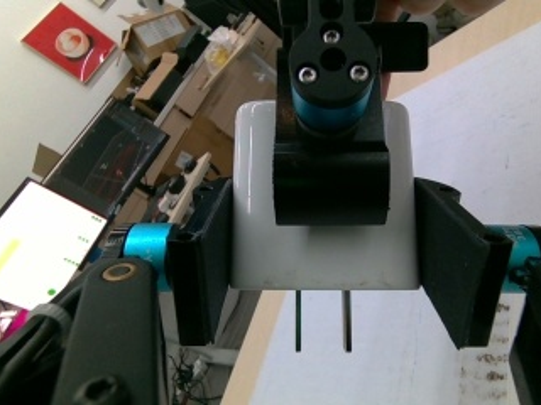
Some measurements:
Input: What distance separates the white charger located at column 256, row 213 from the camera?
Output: 0.09 metres
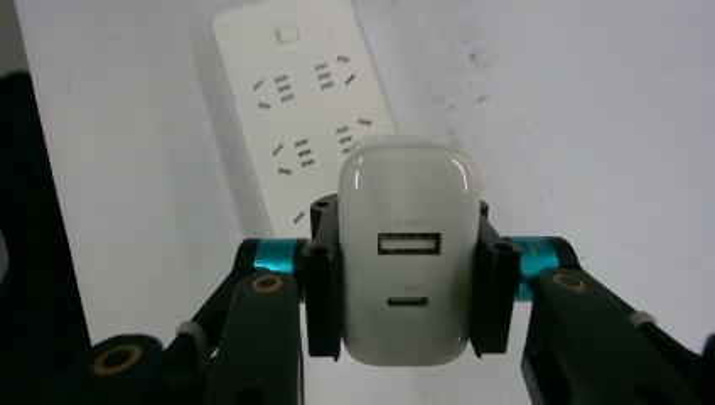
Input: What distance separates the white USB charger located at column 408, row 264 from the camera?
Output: 0.08 metres
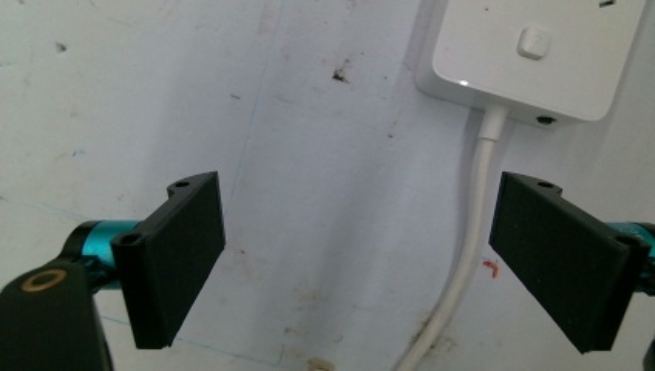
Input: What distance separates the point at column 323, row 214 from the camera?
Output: 0.19 metres
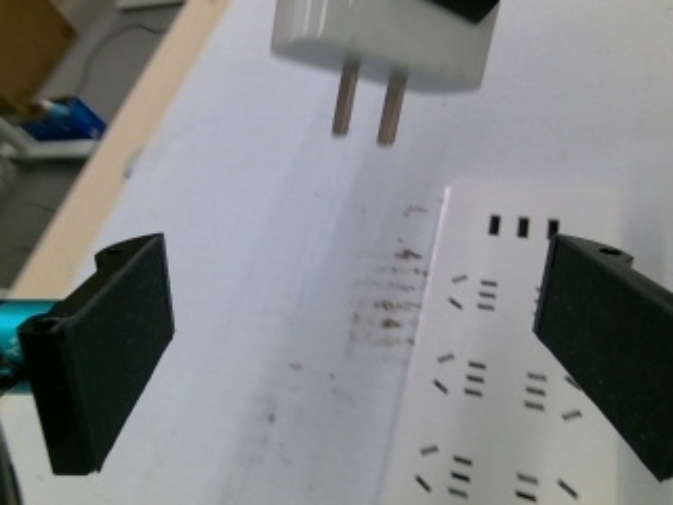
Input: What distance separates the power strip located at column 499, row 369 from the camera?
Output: 0.21 metres
